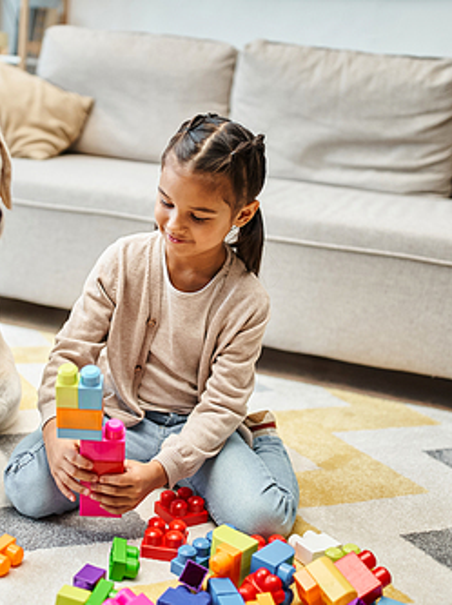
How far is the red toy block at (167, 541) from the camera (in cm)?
119.4
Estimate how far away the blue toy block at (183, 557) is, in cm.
114.6
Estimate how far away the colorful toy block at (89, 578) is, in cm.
106.4
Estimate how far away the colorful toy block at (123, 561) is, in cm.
111.4
